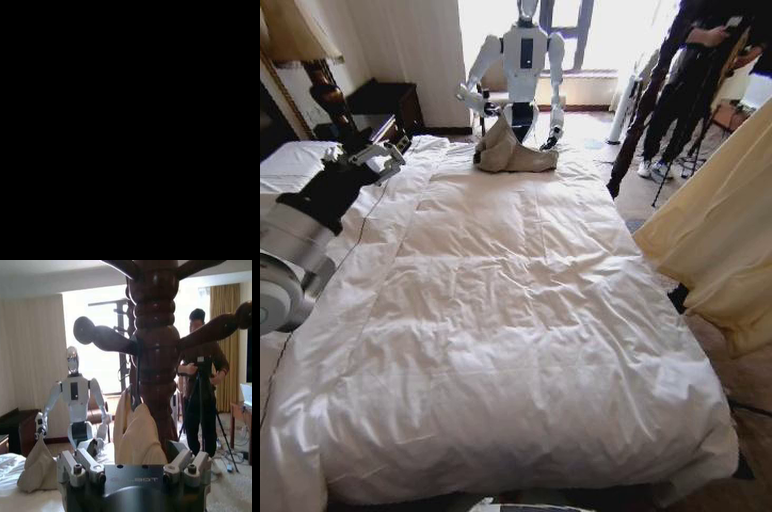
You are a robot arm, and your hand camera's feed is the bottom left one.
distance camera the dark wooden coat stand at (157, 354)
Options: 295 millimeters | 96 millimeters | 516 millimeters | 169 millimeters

295 millimeters

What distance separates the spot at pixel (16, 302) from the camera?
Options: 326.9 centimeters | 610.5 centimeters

326.9 centimeters

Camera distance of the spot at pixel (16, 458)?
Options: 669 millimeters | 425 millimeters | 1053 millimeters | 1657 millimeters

1657 millimeters

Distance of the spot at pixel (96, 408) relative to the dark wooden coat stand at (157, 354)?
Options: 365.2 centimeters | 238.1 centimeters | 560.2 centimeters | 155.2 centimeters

365.2 centimeters

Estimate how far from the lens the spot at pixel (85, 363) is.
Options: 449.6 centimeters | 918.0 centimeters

449.6 centimeters

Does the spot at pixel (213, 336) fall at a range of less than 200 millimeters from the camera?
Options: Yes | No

No

